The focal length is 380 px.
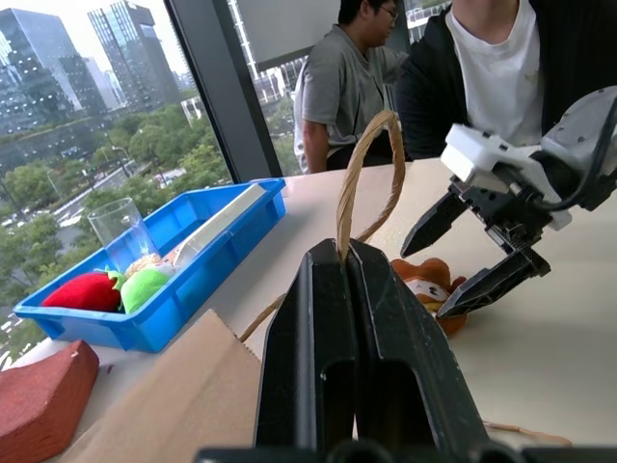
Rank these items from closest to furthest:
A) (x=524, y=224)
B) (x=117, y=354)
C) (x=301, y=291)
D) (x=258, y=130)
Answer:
(x=301, y=291) → (x=524, y=224) → (x=117, y=354) → (x=258, y=130)

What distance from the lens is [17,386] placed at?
35.4 centimetres

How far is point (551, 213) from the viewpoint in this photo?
0.243 meters

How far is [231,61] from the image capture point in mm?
1201

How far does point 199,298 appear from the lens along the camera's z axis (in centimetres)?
44.7

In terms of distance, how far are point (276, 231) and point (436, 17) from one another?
64.2 centimetres

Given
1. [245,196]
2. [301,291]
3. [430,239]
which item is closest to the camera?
[301,291]

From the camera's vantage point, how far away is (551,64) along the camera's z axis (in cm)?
77.8

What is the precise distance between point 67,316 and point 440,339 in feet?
1.482

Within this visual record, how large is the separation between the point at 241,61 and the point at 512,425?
1.238 m

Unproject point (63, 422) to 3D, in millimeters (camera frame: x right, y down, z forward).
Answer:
(-208, 159, 323)

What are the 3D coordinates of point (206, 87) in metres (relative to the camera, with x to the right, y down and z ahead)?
(-0.339, -0.505, 1.282)

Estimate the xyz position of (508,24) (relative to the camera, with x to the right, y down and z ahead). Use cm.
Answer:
(41.6, -43.8, 77.3)

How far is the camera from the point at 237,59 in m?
1.201

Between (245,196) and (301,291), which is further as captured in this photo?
(245,196)

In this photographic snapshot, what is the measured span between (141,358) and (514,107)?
33.90 inches

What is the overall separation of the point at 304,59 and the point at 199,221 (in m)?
0.827

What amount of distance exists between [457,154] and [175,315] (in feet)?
1.075

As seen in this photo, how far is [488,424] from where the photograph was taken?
22.8 cm

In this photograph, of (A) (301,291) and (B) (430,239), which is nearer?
(A) (301,291)

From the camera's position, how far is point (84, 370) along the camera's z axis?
37.7cm

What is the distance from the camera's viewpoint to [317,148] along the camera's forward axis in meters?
1.331

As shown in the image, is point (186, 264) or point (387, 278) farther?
point (186, 264)
